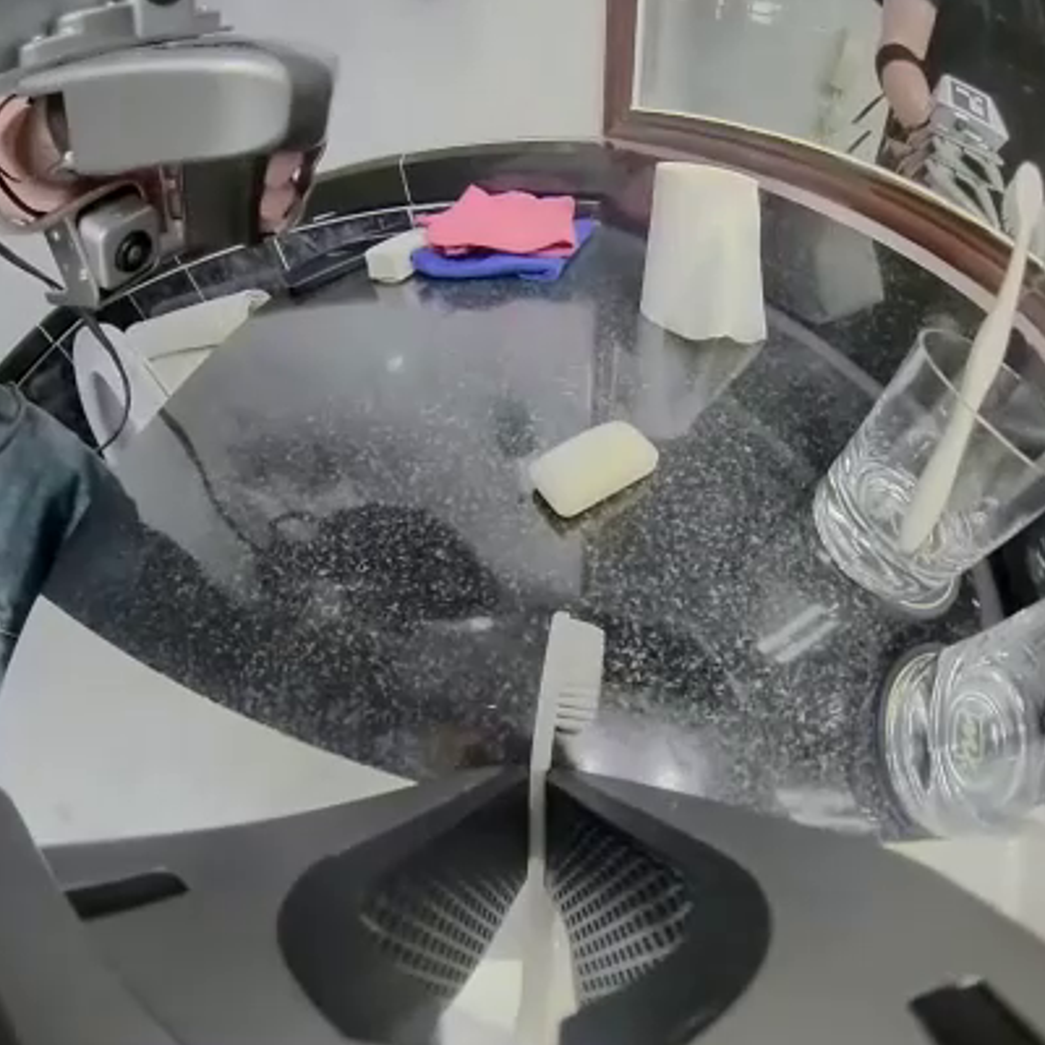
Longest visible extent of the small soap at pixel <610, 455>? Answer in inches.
Roughly 2.1in
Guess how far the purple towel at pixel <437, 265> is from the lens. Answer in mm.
Roughly 295mm
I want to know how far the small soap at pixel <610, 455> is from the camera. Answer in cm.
Roughly 17.0cm
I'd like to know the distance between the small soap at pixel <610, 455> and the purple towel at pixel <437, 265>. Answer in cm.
Roughly 28.0cm
